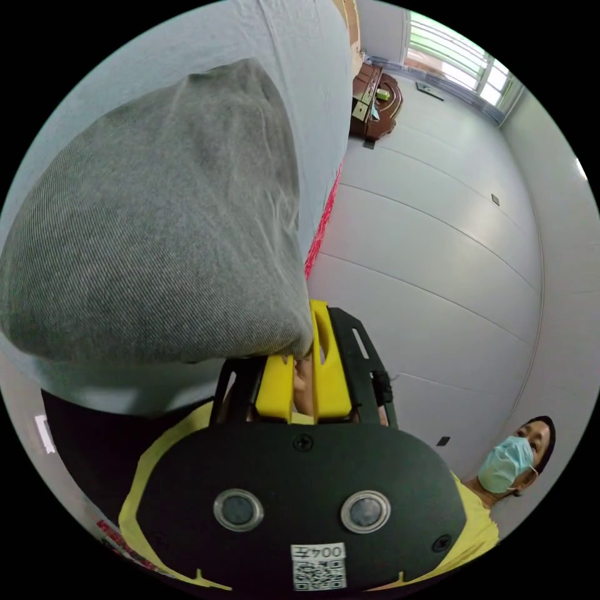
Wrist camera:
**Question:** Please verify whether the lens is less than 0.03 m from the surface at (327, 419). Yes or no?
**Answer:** No

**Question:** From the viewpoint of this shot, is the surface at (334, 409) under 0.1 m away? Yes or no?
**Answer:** Yes

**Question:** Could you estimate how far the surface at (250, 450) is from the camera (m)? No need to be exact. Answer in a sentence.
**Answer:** Judging by eye, the surface at (250, 450) is 0.04 m from the camera.

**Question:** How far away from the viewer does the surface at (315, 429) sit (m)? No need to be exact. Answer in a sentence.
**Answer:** In this image, the depth of the surface at (315, 429) is roughly 0.05 m.

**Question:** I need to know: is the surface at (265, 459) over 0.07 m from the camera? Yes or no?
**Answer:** No

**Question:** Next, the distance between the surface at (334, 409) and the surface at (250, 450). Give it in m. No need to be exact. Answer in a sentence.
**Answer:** A straight line from the surface at (334, 409) to the surface at (250, 450) would be 0.04 m long.

